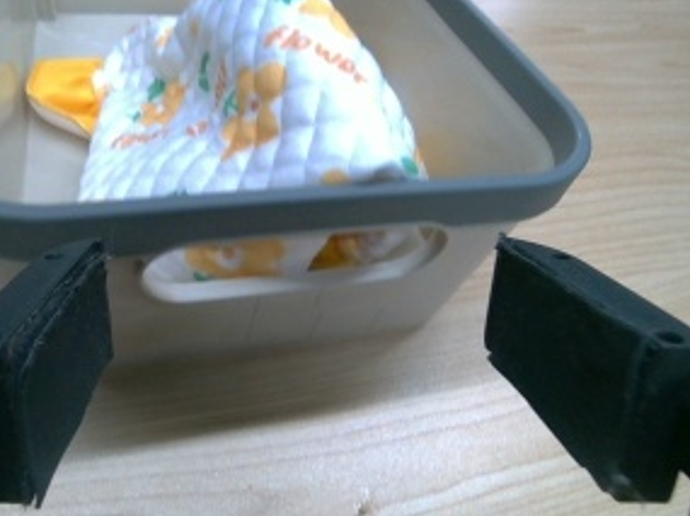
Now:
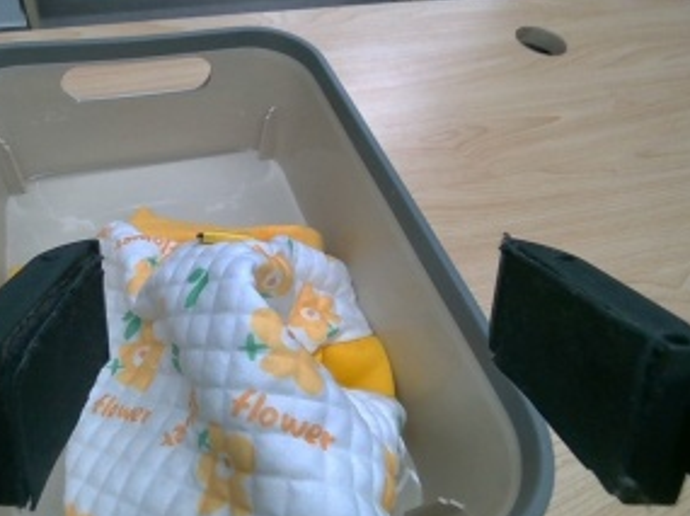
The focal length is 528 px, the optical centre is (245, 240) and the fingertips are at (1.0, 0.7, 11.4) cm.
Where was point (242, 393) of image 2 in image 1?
[276, 28]
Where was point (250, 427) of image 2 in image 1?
[283, 53]
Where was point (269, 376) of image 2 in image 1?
[305, 16]
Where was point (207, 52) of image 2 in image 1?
out of view
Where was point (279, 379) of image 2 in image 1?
[314, 18]
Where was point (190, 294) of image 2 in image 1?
out of view
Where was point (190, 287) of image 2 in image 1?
out of view
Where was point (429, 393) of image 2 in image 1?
[452, 139]
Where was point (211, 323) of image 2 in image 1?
out of view
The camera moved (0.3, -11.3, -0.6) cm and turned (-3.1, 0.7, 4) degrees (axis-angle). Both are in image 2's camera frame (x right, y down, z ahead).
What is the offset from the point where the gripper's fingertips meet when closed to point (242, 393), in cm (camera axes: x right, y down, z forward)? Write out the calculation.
Match in image 1: (276, 28)
Lens distortion: small
Without the rotation = (276, 28) rotated by (3.1, -0.7, -4) degrees = (254, -7)
Parallax in y = -7 - 393 = -400 px
Pixels from centre = -7 - 240 = -247 px
Depth = (focal length × move down - pixels from centre × move ahead) / parallax = (528 × (-11.3) - (-247) × (-0.6)) / (-400) = (-5966.4 - 148.2) / (-400) = -6114.6 / (-400) = 15.3 cm
Right of the camera = (x - centre x) × depth / focal length = (242 - 245) × 15.3 / 528 = -0.1 cm
Down from the camera = (y - centre y) × depth / focal length = (393 - 240) × 15.3 / 528 = 4.4 cm
Offset = (right, down, depth) - fingertips = (-0.1, 4.4, 15.3) - (1.0, 0.7, 11.4) = (-1.1, 3.7, 3.9) cm
If I closed now, would that point be between the fingertips? no
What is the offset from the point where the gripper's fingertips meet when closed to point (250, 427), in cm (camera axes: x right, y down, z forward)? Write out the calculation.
Match in image 1: (283, 53)
Lens distortion: small
Without the rotation = (283, 53) rotated by (3.1, -0.7, -4) degrees = (263, 18)
Parallax in y = 18 - 427 = -409 px
Pixels from centre = 18 - 240 = -222 px
Depth = (focal length × move down - pixels from centre × move ahead) / parallax = (528 × (-11.3) - (-222) × (-0.6)) / (-409) = (-5966.4 - 133.2) / (-409) = -6099.6 / (-409) = 14.9 cm
Right of the camera = (x - centre x) × depth / focal length = (250 - 245) × 14.9 / 528 = 0.1 cm
Down from the camera = (y - centre y) × depth / focal length = (427 - 240) × 14.9 / 528 = 5.3 cm
Offset = (right, down, depth) - fingertips = (0.1, 5.3, 14.9) - (1.0, 0.7, 11.4) = (-0.9, 4.6, 3.5) cm
If I closed now, would that point be between the fingertips? no
